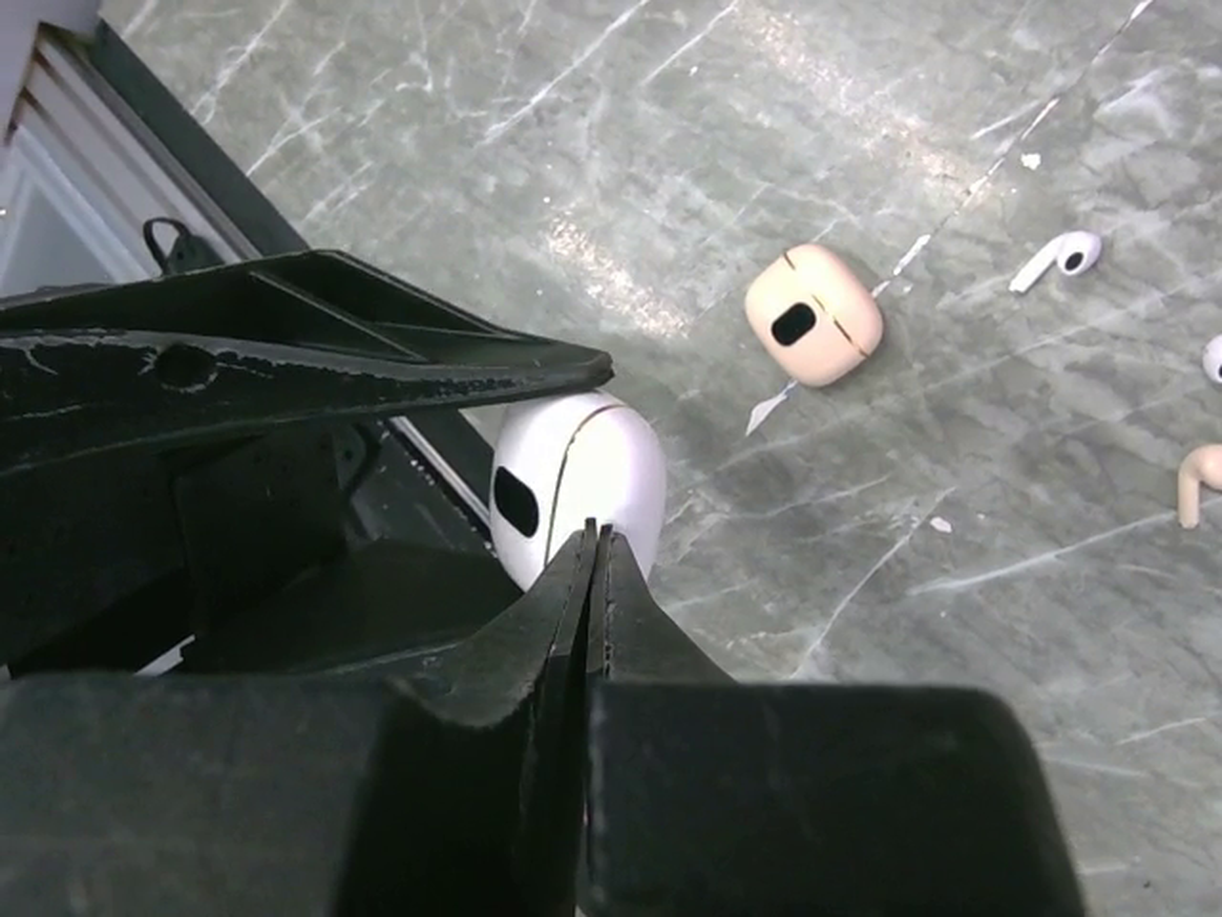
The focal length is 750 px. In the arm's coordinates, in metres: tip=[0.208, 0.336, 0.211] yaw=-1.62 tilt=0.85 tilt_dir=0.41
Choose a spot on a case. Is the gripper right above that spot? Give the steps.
Case: pixel (571, 476)
Spot straight below the gripper: (825, 442)
Gap right in the picture ≈ -0.007 m
Gap up in the picture ≈ 0.014 m, after correcting for the viewing angle (in raw pixels, the point is below the landing spot)
Picture right, in the arm's axes = (cos(yaw), sin(yaw)) = (cos(-1.62), sin(-1.62)) = (-0.049, -0.999)
Picture up, in the arm's axes = (-sin(yaw), cos(yaw)) = (0.999, -0.049)
Move = gap right · picture right + gap up · picture up = -0.007 · (-0.049, -0.999) + 0.014 · (0.999, -0.049) = (0.014, 0.006) m
New position = tip + move = (0.208, 0.336) + (0.014, 0.006) = (0.222, 0.342) m
Length of the move = √(0.014² + 0.006²) = 0.015 m
Lined up (within 0.02 m)? 0.015 < 0.02, so yes
